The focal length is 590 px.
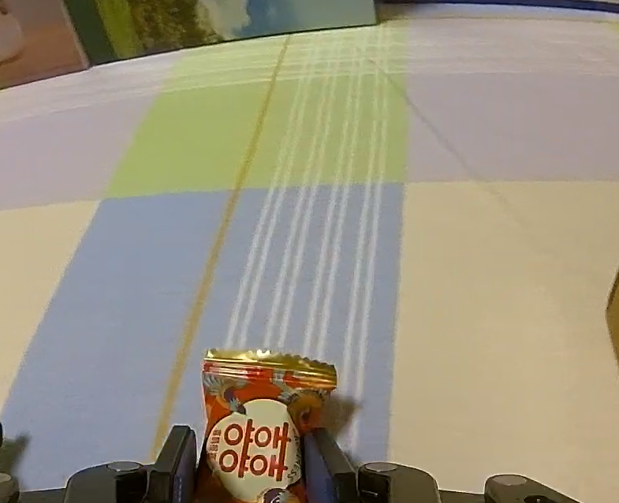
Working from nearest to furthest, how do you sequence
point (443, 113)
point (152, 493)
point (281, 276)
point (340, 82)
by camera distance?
point (152, 493) < point (281, 276) < point (443, 113) < point (340, 82)

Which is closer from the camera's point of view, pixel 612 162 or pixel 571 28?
pixel 612 162

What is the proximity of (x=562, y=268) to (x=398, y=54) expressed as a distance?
0.579 feet

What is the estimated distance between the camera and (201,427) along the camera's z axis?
0.608 ft

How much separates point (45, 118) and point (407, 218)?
0.244m

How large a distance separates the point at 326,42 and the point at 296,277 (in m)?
0.192

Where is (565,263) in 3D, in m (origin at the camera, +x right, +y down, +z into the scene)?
(0.099, 0.003, 0.213)

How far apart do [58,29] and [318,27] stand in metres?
0.175

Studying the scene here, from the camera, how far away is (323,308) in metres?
0.213

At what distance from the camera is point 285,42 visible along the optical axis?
360 millimetres

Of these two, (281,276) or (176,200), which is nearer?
(281,276)

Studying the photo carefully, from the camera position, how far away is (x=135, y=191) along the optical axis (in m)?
0.276

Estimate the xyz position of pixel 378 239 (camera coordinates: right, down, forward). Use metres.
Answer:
(0.028, -0.005, 0.233)

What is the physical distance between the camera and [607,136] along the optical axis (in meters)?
0.262

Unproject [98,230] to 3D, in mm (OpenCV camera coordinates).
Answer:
(-97, -11, 260)

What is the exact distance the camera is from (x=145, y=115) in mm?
323

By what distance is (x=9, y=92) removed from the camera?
381 millimetres

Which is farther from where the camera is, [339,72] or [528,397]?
[339,72]

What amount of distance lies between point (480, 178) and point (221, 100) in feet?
0.497

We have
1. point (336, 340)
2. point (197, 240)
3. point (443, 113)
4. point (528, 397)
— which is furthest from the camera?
point (443, 113)

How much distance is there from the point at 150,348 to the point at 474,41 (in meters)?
0.263

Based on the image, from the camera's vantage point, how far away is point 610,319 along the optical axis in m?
0.187

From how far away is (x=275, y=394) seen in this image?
0.144 meters
